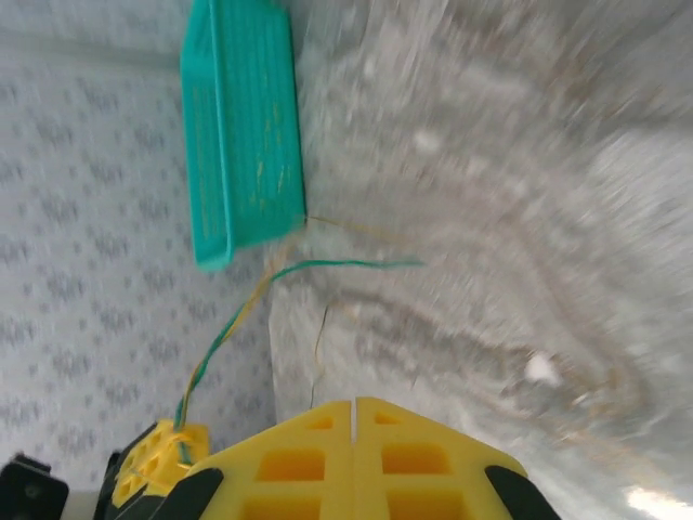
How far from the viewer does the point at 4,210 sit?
1.961 feet

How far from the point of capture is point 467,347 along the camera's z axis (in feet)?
0.967

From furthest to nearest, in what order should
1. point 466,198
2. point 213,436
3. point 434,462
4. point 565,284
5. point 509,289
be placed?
point 213,436 → point 466,198 → point 509,289 → point 565,284 → point 434,462

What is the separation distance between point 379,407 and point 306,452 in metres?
0.020

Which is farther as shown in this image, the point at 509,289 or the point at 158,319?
the point at 158,319

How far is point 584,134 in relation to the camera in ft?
0.693

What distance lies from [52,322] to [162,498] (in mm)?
517

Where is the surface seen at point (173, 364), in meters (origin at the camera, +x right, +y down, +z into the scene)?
(-0.287, 0.171, 0.693)

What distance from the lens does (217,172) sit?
0.680 m

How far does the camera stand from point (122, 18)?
0.588 m

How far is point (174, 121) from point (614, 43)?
0.676m

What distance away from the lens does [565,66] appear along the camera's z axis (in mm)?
217

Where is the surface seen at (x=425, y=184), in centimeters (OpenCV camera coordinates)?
(5.9, -5.8, 32.4)

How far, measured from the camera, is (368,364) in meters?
0.418

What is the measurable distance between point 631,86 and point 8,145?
29.47 inches

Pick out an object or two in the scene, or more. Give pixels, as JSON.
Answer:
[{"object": "twisted strand", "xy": [233, 326]}]

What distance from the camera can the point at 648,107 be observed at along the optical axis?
0.607 ft

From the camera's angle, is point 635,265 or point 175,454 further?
point 175,454
